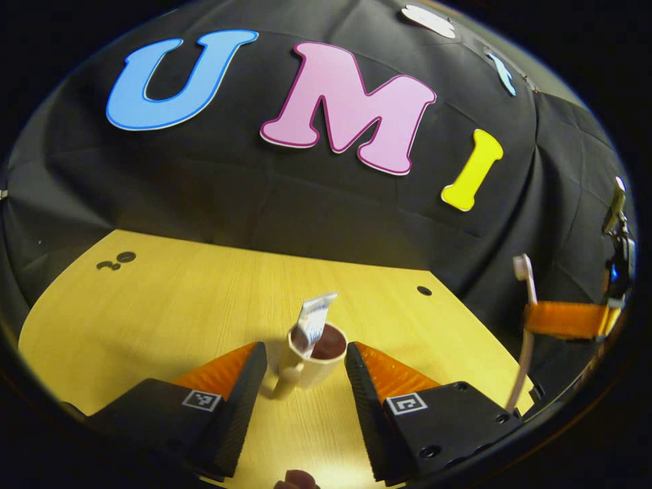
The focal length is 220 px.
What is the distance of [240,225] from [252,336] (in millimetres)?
315

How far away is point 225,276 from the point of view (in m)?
0.437

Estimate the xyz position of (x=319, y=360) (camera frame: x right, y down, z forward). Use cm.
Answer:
(-0.5, 13.8, 19.8)

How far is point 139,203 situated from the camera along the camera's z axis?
39.3 centimetres

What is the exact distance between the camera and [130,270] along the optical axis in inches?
12.99

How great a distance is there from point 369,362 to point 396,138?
19.72 inches

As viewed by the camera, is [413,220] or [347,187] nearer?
[347,187]

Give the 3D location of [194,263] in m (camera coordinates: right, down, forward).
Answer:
(-0.306, 0.050, 0.441)

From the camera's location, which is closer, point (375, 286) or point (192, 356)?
point (192, 356)

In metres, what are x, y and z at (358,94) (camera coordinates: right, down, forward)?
(0.076, -0.358, 0.349)

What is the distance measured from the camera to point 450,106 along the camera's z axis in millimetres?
385

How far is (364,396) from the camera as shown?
0.264 feet

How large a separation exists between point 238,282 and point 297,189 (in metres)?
0.268

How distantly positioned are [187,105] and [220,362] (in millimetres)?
480

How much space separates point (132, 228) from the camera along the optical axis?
1.414 ft

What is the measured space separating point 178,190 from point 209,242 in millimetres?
183

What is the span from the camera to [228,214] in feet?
1.583

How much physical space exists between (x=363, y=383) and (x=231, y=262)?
0.477 meters

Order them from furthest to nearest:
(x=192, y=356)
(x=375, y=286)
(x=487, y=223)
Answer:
1. (x=487, y=223)
2. (x=375, y=286)
3. (x=192, y=356)

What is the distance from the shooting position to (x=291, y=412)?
200 millimetres

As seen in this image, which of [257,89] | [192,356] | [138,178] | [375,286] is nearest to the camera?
[192,356]

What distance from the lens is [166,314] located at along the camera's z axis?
11.07 inches

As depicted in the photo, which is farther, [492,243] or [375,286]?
[492,243]
